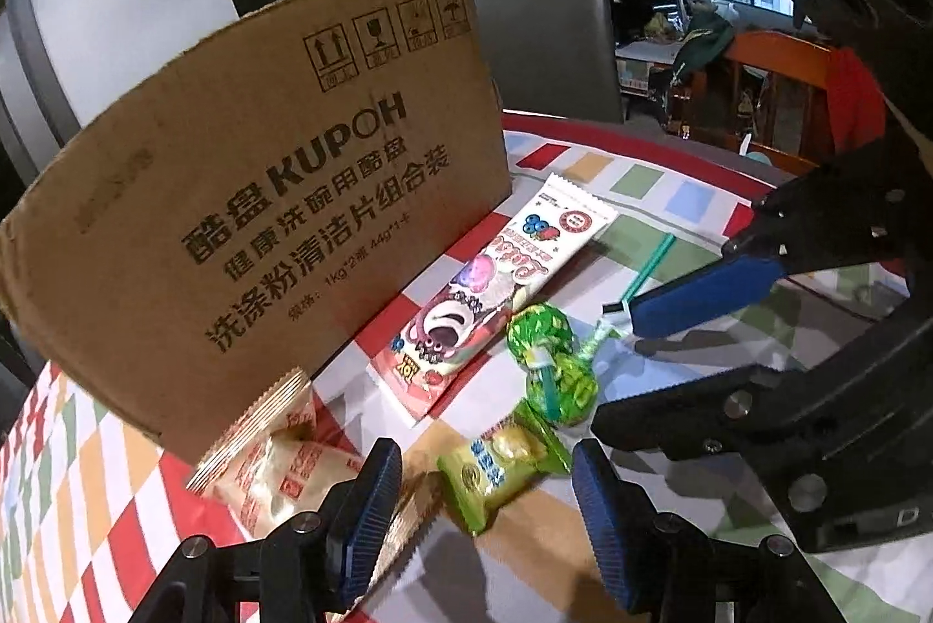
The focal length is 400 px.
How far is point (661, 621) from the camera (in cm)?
5.1
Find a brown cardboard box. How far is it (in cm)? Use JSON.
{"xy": [245, 208], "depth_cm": 11.4}
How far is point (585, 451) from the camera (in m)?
0.11
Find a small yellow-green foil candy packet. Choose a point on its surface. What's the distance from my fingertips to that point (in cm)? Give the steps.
Where the fingertips would meet: at (485, 449), depth ≈ 13.1 cm
Small yellow-green foil candy packet: at (521, 448), depth ≈ 12.5 cm
Ahead = object depth - fingertip depth = 12.5 - 13.1 = -0.6 cm
Right of the fingertips ≈ 1.2 cm
Down from the fingertips ≈ -0.2 cm
Total distance = sqrt(ahead^2 + right^2 + down^2) = sqrt((-0.6)^2 + 1.2^2 + (-0.2)^2) = 1.4 cm
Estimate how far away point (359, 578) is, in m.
0.07
